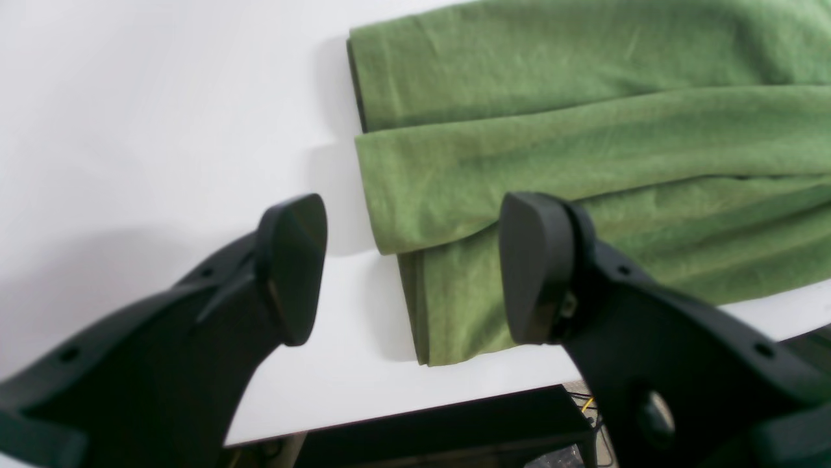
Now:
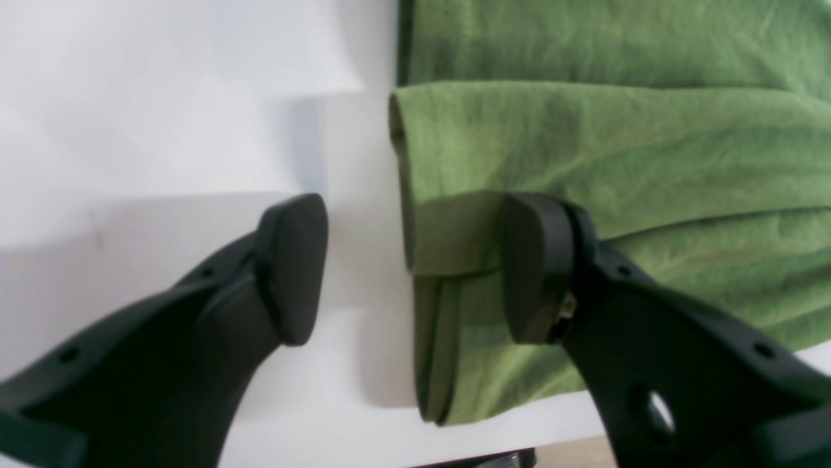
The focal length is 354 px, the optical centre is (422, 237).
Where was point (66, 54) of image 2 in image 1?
[193, 171]
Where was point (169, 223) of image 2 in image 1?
hidden
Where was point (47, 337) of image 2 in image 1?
hidden
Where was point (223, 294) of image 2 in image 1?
on the gripper
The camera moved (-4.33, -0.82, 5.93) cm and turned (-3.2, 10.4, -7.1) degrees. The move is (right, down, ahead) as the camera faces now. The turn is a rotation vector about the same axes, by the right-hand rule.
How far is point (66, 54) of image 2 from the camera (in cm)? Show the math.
Match in image 1: (193, 171)
Lens distortion: too large to triangulate
Estimated depth ≈ 10.3 cm
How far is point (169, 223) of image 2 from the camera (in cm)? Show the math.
Match in image 1: hidden, so can't triangulate
Estimated depth ≈ 11.7 cm
